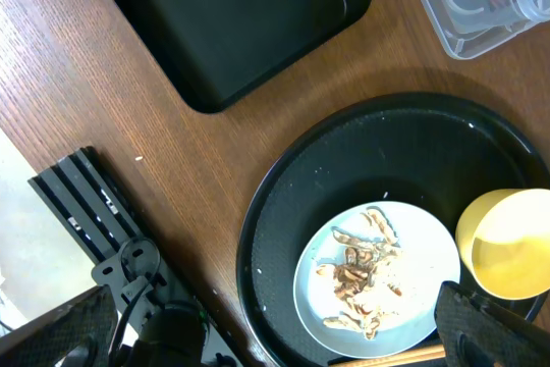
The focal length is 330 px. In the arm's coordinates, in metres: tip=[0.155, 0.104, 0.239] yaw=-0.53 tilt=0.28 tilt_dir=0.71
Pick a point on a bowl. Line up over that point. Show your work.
Bowl: at (518, 227)
Spot straight below the gripper: (255, 169)
Gap right in the picture ≈ 0.294 m
Gap up in the picture ≈ -0.065 m
Picture right, in the arm's axes = (cos(yaw), sin(yaw)) = (cos(-0.53), sin(-0.53)) = (0.863, -0.506)
Picture up, in the arm's axes = (-sin(yaw), cos(yaw)) = (0.506, 0.863)
Move = gap right · picture right + gap up · picture up = 0.294 · (0.863, -0.506) + (-0.065) · (0.506, 0.863) = (0.221, -0.205) m
Target = tip + move = (0.155, 0.104) + (0.221, -0.205) = (0.376, -0.101) m
Length of the move = √(0.221² + (-0.205)²) = 0.301 m
Lined up before the move (within 0.02 m)? 0.301 ≥ 0.02, so no
